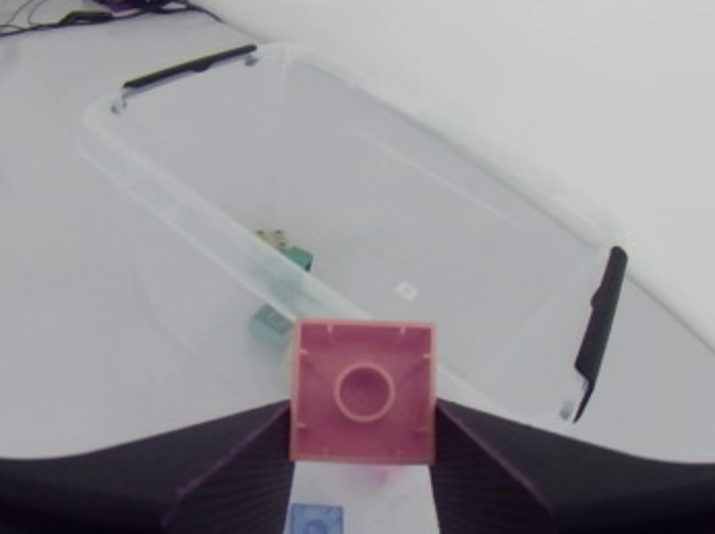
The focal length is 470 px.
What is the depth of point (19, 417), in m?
0.256
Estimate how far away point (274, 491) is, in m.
0.084
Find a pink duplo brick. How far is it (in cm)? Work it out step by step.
Pixel: (361, 379)
Endpoints: (292, 390), (433, 393)
Size in the image = √((433 - 292)² + (393 - 390)²) = 141 px
True size ≈ 3.1 cm
Depth = focal length · true size / size in the image = 470 · 3.1 / 141 = 10.3 cm
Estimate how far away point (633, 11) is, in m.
0.389
